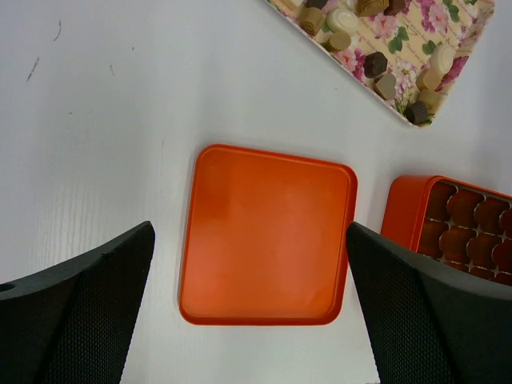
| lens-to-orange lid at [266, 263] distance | 34.4 cm. |
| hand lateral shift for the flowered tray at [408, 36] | Right by 19.0 cm. |
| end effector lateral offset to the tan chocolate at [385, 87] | Right by 15.3 cm. |
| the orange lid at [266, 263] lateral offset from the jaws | Right by 1.4 cm. |
